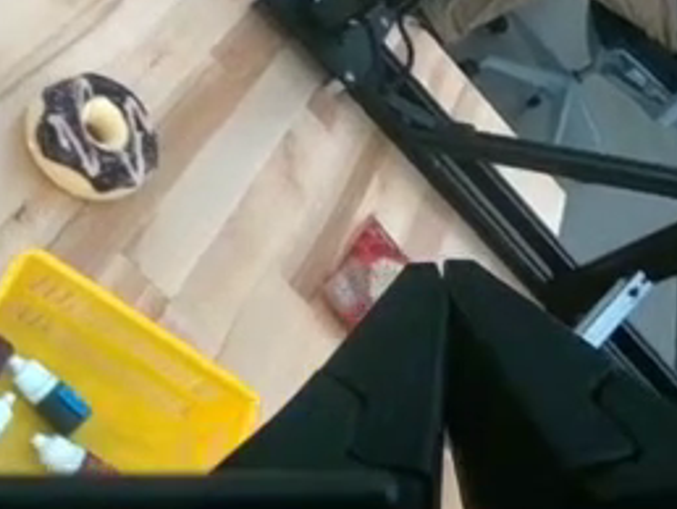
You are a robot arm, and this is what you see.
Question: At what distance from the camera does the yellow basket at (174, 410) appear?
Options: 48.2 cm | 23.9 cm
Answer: 48.2 cm

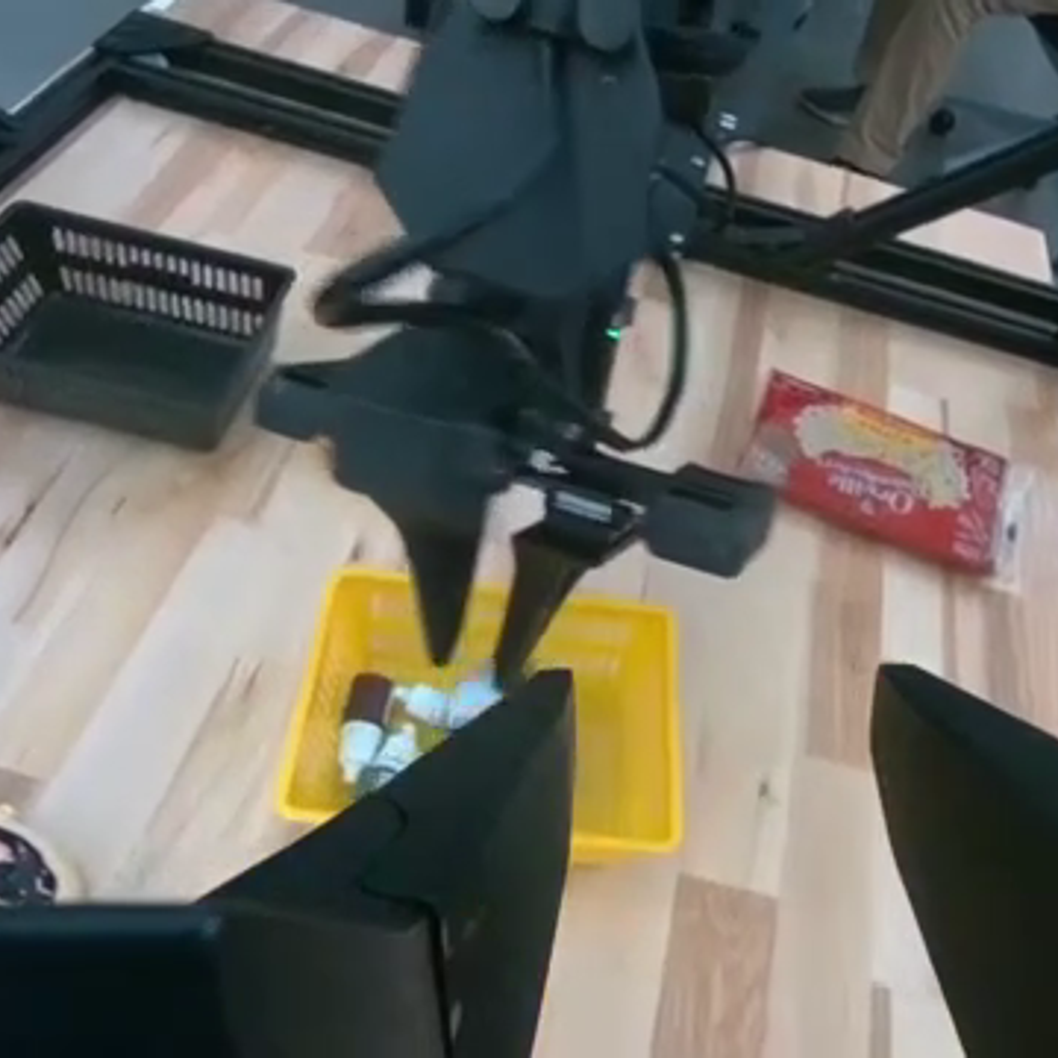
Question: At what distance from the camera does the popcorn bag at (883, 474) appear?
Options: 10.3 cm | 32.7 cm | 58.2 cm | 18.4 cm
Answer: 58.2 cm

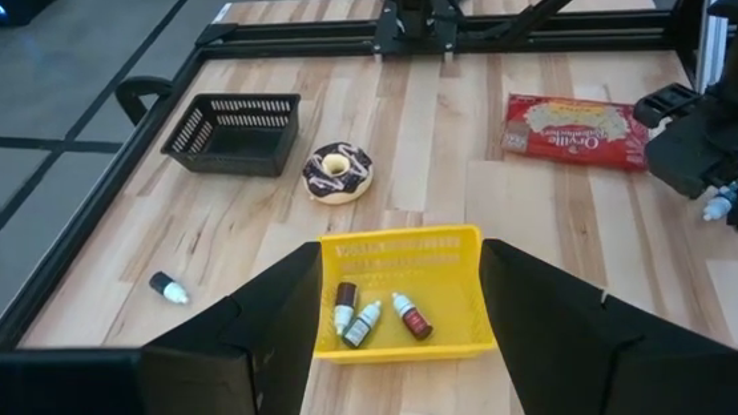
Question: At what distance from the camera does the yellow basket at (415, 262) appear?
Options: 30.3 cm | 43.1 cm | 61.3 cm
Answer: 43.1 cm

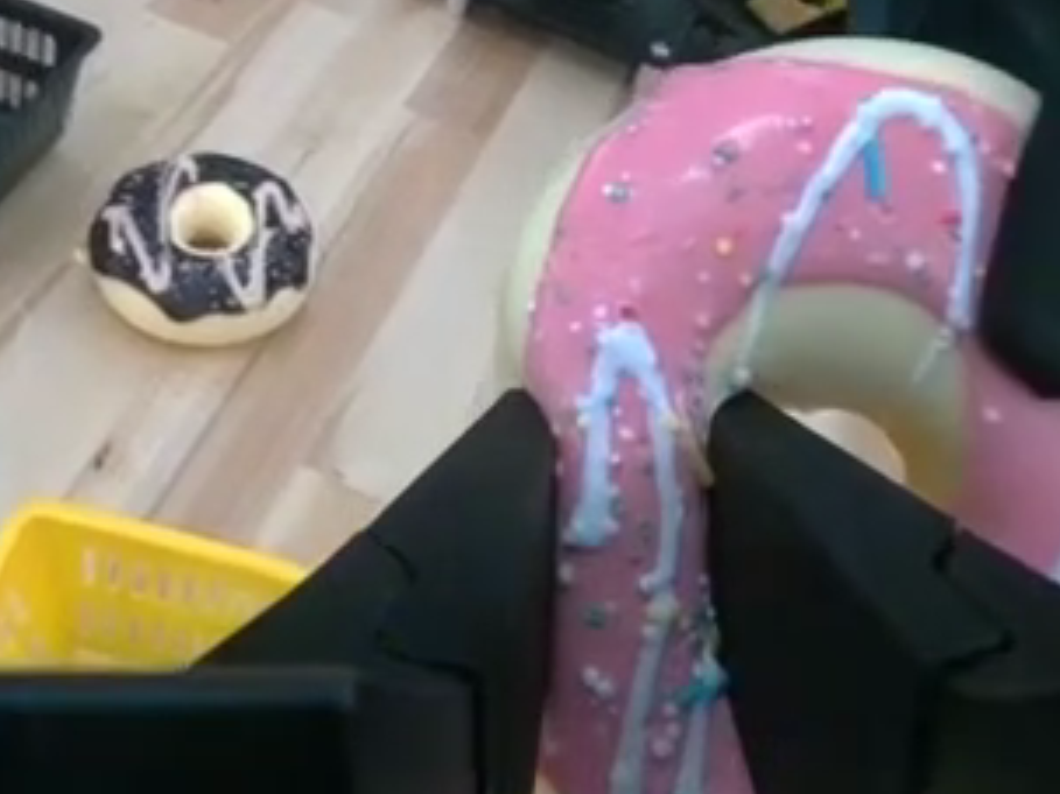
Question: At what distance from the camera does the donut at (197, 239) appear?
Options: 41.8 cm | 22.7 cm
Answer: 41.8 cm

